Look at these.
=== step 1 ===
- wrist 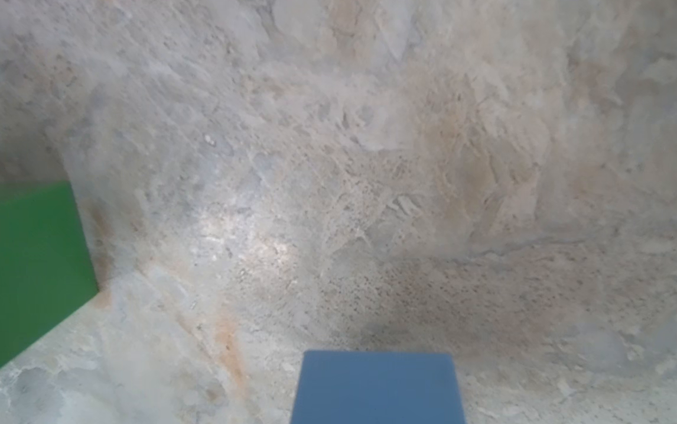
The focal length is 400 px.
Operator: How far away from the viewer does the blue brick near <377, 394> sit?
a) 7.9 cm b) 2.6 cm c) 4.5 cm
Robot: a
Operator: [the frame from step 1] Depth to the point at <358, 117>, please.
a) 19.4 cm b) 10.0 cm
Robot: b
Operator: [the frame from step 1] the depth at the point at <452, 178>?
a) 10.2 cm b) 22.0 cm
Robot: a
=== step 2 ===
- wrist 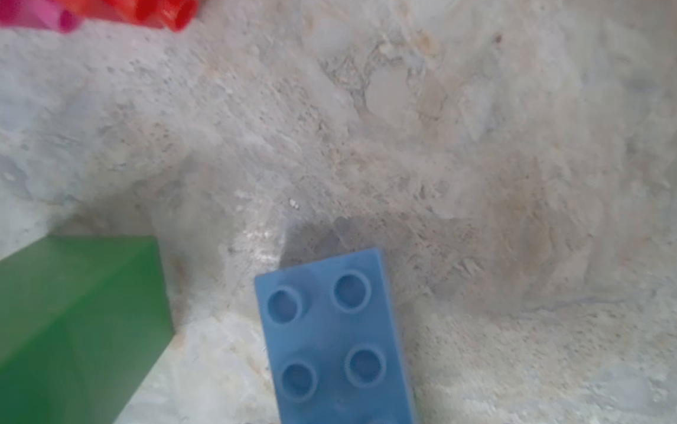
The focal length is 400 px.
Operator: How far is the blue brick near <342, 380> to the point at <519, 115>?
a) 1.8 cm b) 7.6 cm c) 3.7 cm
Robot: b
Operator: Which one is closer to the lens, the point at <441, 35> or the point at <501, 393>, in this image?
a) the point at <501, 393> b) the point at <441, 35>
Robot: b
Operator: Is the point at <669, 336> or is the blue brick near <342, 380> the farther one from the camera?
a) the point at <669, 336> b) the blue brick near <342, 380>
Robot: a
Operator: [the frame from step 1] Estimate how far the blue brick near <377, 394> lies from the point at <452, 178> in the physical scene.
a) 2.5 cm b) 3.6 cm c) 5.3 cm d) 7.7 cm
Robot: c
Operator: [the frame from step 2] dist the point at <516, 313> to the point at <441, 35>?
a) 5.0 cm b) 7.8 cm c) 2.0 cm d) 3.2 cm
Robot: b
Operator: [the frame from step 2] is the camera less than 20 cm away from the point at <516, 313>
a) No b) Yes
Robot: b
